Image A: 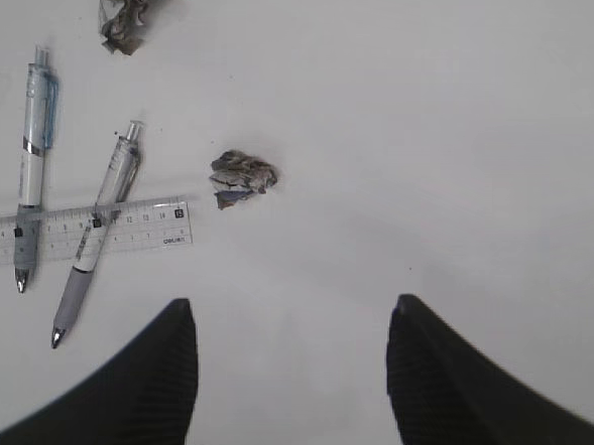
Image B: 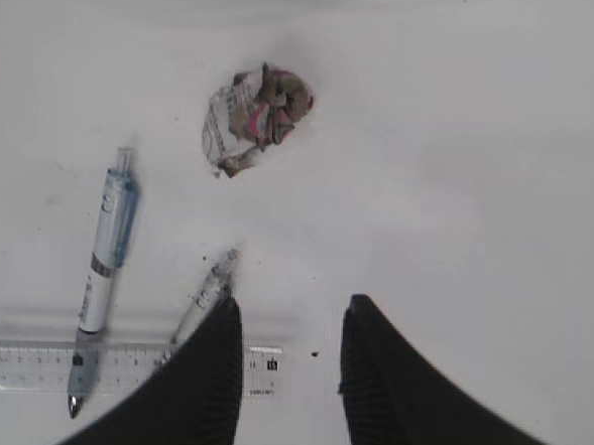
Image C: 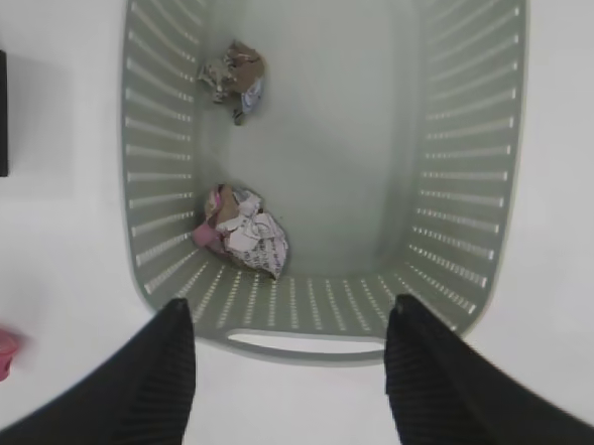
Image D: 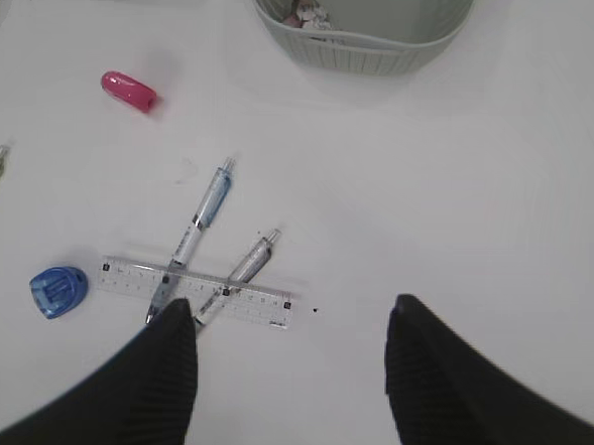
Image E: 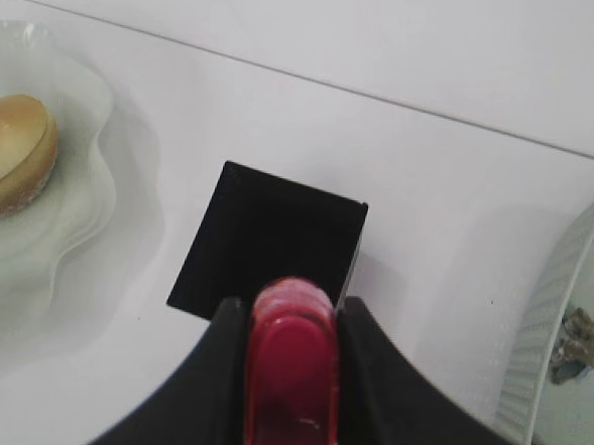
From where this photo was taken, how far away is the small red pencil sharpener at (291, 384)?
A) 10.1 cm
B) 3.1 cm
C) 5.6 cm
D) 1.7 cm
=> A) 10.1 cm
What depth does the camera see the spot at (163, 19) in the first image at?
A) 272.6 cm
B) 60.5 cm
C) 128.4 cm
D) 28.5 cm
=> D) 28.5 cm
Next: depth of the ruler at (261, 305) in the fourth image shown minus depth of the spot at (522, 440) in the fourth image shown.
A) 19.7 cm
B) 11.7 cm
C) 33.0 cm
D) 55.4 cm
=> C) 33.0 cm
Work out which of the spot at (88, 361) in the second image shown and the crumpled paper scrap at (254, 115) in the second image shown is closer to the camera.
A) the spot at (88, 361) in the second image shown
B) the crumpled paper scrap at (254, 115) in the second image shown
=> B) the crumpled paper scrap at (254, 115) in the second image shown
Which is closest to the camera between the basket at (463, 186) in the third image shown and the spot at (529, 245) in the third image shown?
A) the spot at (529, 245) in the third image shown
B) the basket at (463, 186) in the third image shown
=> B) the basket at (463, 186) in the third image shown
